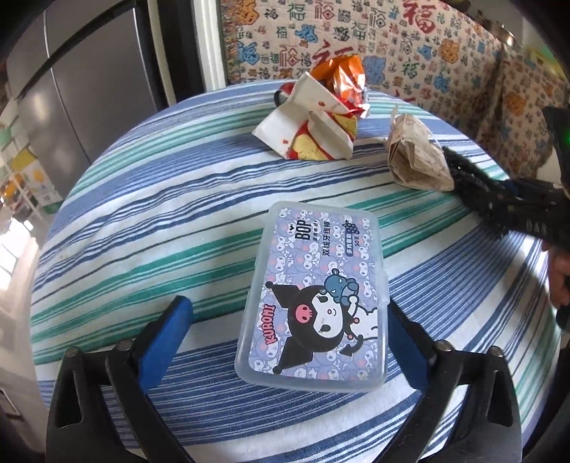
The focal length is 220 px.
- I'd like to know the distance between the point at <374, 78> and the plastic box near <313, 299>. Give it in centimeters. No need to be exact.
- 64 cm
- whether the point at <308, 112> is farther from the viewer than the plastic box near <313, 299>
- yes
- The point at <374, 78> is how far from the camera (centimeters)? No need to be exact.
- 46 cm
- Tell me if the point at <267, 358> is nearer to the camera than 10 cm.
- yes
